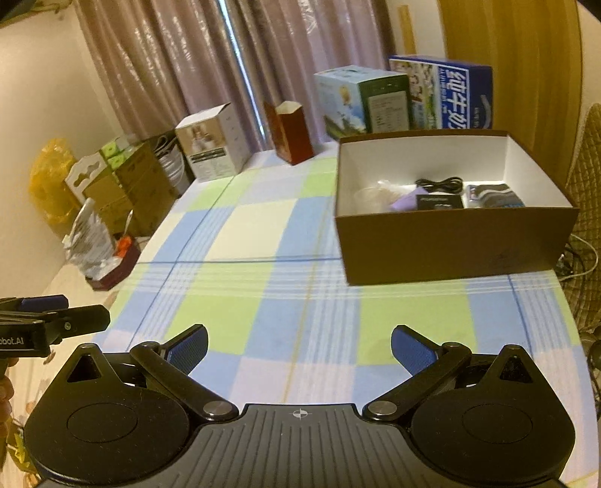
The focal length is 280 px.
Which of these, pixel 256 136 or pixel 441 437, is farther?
pixel 256 136

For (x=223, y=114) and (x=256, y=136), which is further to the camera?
(x=256, y=136)

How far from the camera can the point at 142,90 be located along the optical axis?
4.568 ft

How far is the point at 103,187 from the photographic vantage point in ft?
3.40

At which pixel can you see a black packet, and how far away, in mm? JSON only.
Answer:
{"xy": [439, 201], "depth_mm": 398}

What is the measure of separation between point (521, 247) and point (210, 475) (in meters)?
0.40

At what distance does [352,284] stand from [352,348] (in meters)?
0.10

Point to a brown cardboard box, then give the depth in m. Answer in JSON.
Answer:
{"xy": [451, 247], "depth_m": 0.310}

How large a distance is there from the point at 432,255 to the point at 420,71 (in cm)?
49.6

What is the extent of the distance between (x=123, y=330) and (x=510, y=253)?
632 mm

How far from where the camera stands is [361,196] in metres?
0.53

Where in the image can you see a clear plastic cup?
[365, 196]

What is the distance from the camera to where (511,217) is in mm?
258

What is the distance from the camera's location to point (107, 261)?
3.358ft

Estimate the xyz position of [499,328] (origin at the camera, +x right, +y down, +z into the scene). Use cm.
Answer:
(25.1, 8.7, 27.8)

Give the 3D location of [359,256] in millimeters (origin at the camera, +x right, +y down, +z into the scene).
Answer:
(76, -2, 348)

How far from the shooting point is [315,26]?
1043 mm

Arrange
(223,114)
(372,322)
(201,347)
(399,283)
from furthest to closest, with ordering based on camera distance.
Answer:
(223,114)
(399,283)
(372,322)
(201,347)

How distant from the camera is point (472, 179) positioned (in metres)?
0.47

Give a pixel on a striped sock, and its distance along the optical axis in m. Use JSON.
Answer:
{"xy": [496, 196], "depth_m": 0.352}

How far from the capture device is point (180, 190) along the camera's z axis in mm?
1613
